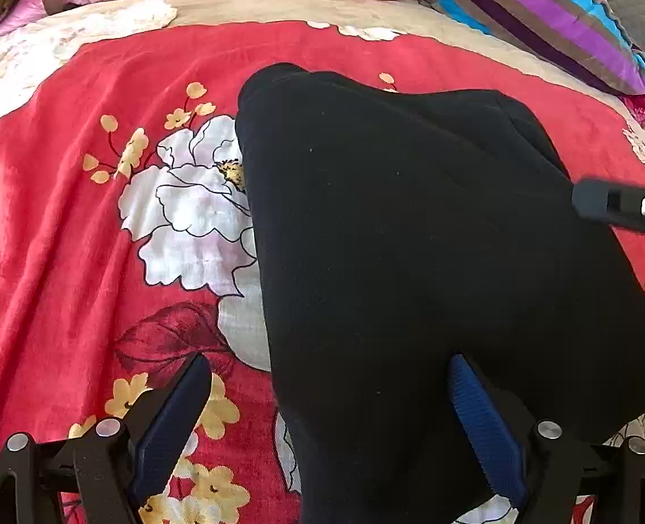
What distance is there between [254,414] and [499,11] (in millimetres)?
767

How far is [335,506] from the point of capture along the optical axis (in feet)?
0.31

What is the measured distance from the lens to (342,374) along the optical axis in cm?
10.7

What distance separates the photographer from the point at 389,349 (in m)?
0.11

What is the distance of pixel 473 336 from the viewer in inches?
4.36

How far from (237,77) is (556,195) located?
26.4 cm

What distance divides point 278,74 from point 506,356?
197 mm

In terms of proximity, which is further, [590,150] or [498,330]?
[590,150]

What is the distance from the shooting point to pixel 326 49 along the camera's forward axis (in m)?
0.32

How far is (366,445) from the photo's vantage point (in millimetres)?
99

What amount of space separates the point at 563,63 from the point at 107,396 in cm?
87.0

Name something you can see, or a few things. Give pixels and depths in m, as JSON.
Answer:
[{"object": "red flowered blanket", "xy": [30, 223], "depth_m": 0.164}, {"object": "black fleece garment", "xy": [428, 269], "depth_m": 0.119}]

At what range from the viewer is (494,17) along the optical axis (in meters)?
0.52

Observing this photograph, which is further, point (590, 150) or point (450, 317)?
point (590, 150)

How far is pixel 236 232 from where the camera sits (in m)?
0.19

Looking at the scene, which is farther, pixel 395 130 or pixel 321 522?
pixel 395 130

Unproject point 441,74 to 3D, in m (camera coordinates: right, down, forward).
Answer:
(0.127, -0.202, 0.323)

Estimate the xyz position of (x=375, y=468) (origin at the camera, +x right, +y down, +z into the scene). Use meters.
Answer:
(0.017, 0.065, 0.096)
